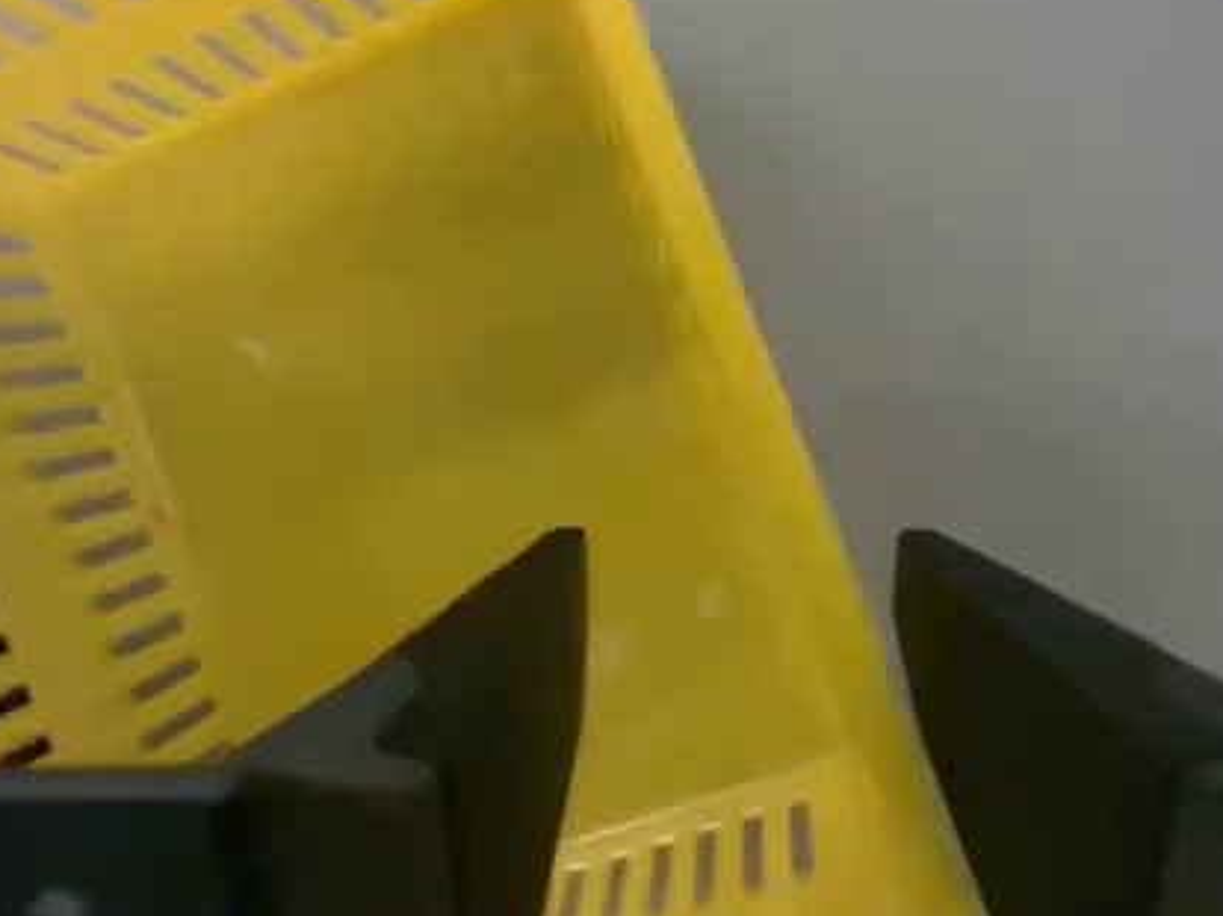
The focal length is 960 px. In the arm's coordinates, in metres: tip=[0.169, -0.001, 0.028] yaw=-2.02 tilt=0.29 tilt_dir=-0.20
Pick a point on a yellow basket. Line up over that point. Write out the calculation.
Yellow basket: at (299, 364)
Spot straight below the gripper: (743, 503)
Gap right in the image ~ -0.071 m
Gap up in the image ~ 0.022 m
Image right, in the arm's axes = (cos(yaw), sin(yaw)) = (cos(-2.02), sin(-2.02)) = (-0.434, -0.901)
Image up, in the arm's axes = (-sin(yaw), cos(yaw)) = (0.901, -0.434)
Move = gap right * image right + gap up * image up = -0.071 * (-0.434, -0.901) + 0.022 * (0.901, -0.434) = (0.051, 0.054) m
Goal = tip + move = (0.169, -0.001) + (0.051, 0.054) = (0.220, 0.053) m
Length of the move = sqrt(0.051**2 + 0.054**2) = 0.074 m
Lined up before moving (within 0.02 m)? 0.074 >= 0.02, so no
